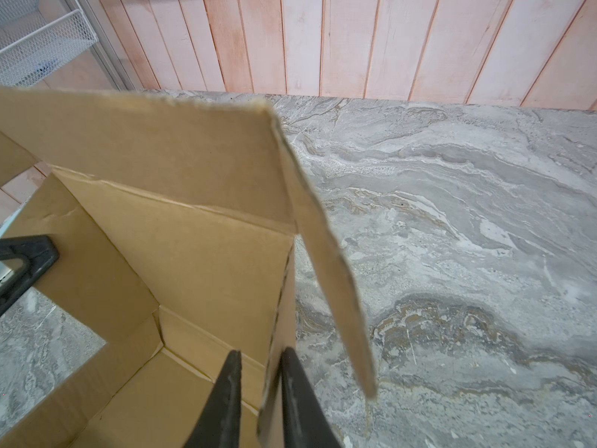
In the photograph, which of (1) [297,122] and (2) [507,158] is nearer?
(2) [507,158]

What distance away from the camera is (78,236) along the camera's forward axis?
13.9 cm

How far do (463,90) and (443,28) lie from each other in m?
0.09

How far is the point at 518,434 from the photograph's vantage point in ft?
0.68

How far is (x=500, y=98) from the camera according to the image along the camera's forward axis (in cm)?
41.1

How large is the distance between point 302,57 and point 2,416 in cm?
60.0

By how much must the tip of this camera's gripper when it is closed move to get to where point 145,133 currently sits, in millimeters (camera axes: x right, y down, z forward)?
(-25, -71, -37)

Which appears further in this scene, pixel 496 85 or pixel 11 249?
pixel 496 85

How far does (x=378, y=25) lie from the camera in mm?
388

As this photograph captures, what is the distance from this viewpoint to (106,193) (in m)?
0.12

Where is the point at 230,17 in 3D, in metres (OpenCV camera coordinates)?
(-0.124, -0.345, 0.431)

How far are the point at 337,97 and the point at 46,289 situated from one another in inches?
19.10

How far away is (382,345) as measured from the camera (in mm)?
241

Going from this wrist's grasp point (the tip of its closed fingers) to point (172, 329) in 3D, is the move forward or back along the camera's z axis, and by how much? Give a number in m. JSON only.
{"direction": "forward", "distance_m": 0.121}

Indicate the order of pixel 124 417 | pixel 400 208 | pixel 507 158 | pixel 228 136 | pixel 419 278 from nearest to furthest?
1. pixel 228 136
2. pixel 124 417
3. pixel 419 278
4. pixel 400 208
5. pixel 507 158

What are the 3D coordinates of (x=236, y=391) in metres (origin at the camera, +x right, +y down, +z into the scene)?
(-0.018, 0.045, 0.071)

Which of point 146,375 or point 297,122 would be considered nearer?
point 146,375

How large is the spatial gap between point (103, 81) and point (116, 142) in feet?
2.22

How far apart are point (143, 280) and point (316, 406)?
0.569 feet

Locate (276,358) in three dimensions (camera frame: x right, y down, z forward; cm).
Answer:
(-0.8, 4.2, 8.4)

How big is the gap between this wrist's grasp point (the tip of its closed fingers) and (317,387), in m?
0.16

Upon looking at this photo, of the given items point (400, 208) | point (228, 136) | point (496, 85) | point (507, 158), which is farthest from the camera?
point (496, 85)

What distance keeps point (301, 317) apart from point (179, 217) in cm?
18.5

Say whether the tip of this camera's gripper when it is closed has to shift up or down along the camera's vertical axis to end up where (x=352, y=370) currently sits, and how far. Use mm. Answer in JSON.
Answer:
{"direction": "down", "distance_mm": 71}

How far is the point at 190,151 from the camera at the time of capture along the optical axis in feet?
0.19

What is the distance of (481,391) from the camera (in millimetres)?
222

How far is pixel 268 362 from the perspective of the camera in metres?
0.08
